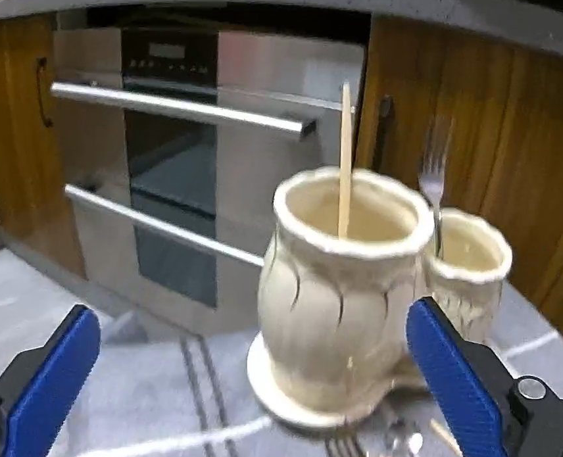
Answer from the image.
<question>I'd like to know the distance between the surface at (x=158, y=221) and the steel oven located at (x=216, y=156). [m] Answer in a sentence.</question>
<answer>The estimated distance from the steel oven located at (x=216, y=156) to the surface at (x=158, y=221) is 0.163 metres.</answer>
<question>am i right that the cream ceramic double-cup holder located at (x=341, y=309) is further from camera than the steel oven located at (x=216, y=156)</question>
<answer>no</answer>
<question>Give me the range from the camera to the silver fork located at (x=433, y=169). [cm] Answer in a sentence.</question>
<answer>The range from the camera to the silver fork located at (x=433, y=169) is 28.2 centimetres.</answer>
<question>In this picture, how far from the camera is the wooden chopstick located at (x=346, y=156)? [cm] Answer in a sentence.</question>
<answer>The depth of the wooden chopstick located at (x=346, y=156) is 23.5 centimetres.</answer>
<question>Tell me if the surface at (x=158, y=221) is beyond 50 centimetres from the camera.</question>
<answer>yes</answer>
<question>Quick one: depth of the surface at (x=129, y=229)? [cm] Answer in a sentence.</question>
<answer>In camera coordinates, the surface at (x=129, y=229) has a depth of 76.3 centimetres.</answer>
